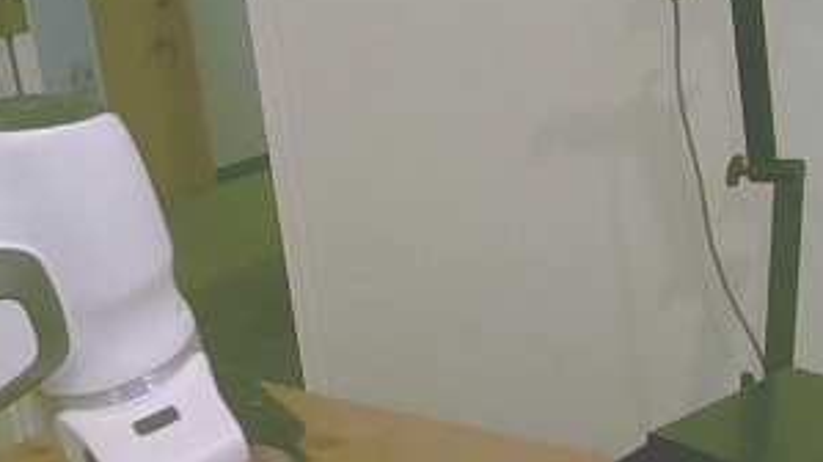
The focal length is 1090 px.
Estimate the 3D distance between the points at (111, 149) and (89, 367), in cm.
10.2
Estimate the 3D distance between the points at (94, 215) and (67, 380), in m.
0.083
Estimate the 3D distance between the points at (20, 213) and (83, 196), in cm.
2.8
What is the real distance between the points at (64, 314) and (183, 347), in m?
0.073
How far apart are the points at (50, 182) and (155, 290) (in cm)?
7.4
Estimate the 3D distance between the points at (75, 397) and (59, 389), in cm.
1.3
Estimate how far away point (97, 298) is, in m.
0.490
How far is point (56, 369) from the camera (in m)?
0.479
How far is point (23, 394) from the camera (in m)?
0.472
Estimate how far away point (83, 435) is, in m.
0.506
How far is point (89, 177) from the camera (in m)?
0.475
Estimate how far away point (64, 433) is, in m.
0.520
